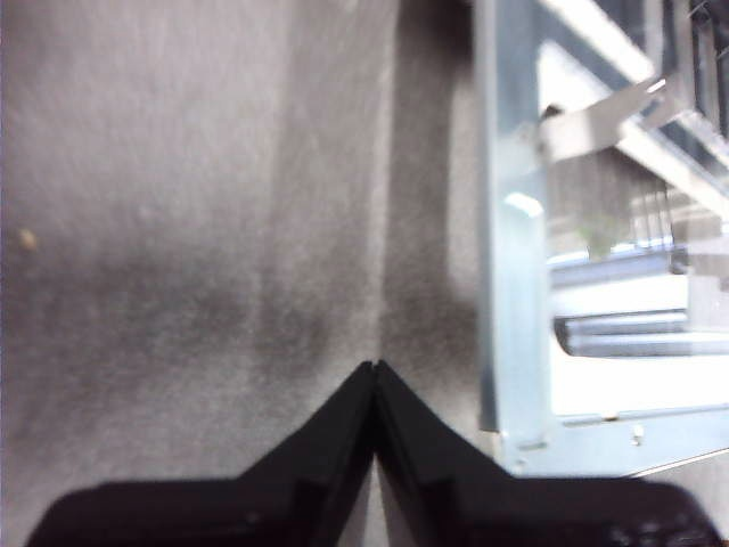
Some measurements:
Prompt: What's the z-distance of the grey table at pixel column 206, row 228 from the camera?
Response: Approx. 0.137 m

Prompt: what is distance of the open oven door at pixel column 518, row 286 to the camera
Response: Approx. 0.147 m

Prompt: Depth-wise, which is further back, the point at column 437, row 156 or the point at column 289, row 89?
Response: The point at column 437, row 156

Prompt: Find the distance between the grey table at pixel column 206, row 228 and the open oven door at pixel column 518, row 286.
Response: Approx. 0.088 m

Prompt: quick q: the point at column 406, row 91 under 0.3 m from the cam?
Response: Yes

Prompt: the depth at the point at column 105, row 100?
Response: Approx. 0.123 m

